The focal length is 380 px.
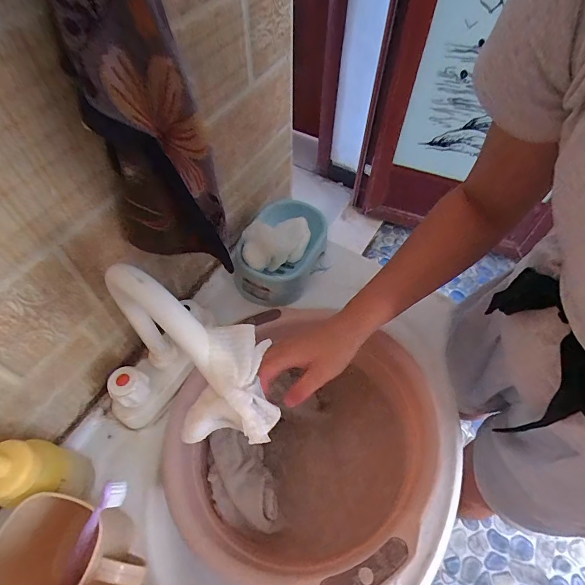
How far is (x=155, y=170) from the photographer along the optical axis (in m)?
0.331

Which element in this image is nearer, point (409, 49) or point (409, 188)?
point (409, 49)

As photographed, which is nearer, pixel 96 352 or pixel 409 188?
pixel 96 352

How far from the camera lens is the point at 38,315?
34.3 centimetres

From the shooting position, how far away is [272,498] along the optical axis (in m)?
0.426

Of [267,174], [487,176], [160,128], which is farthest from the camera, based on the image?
[267,174]

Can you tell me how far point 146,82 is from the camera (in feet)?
0.906

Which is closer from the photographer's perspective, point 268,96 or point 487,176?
point 487,176

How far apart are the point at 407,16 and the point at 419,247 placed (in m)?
0.980

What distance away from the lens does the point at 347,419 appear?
501 millimetres

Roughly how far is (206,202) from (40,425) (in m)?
0.297

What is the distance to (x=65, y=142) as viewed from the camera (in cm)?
29.0

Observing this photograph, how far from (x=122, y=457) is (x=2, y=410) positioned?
0.455 ft

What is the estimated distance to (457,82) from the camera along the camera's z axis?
112.7cm

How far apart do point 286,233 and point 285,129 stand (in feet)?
0.544

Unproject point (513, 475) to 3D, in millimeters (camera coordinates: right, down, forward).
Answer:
(282, 234, 487)

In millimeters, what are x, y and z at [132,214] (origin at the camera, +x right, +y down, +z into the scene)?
(-150, -73, 359)

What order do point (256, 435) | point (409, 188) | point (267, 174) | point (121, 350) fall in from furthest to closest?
point (409, 188), point (267, 174), point (121, 350), point (256, 435)

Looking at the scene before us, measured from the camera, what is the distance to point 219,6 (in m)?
0.365

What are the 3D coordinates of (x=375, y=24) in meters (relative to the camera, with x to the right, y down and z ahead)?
(0.316, -1.015, 1.446)

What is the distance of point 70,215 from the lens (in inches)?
12.83

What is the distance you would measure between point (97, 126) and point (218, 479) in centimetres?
37.5

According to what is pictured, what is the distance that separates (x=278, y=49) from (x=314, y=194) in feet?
4.396
